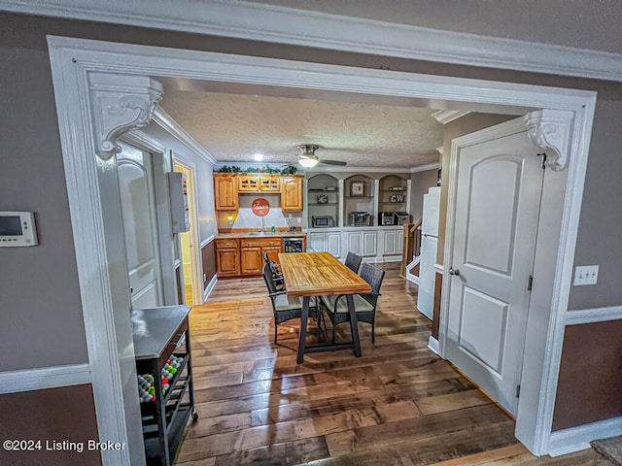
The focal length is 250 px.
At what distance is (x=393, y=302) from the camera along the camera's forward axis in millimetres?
3865

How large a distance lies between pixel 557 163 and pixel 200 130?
3.12 metres

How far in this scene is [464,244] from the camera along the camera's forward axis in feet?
7.09

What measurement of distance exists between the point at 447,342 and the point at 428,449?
1.08 metres

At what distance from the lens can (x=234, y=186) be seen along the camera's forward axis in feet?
17.2

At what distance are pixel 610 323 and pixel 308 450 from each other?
2.03m

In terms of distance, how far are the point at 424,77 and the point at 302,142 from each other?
247 cm

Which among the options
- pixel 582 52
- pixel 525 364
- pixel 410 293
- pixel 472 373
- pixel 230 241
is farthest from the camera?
pixel 230 241

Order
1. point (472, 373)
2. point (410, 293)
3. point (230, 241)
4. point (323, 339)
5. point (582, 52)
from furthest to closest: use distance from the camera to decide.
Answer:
point (230, 241)
point (410, 293)
point (323, 339)
point (472, 373)
point (582, 52)

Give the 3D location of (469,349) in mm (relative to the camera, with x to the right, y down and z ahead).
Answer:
(1373, 1012, 2170)

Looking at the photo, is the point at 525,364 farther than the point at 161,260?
No

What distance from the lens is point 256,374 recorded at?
2.26m

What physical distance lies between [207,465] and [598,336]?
249 centimetres

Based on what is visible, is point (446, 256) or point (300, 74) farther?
point (446, 256)

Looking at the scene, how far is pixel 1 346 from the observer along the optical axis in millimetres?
937

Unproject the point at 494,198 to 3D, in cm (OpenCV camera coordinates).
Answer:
(137, -26, 188)

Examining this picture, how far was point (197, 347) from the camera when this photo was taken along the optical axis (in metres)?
2.69

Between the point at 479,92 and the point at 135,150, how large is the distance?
2.35 meters

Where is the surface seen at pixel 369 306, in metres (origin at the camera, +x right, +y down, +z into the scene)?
(0.63, 0.78, 2.67)

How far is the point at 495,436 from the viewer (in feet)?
5.49

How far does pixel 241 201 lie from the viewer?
570cm

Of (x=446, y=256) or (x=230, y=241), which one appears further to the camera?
(x=230, y=241)

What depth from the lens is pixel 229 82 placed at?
0.98 meters
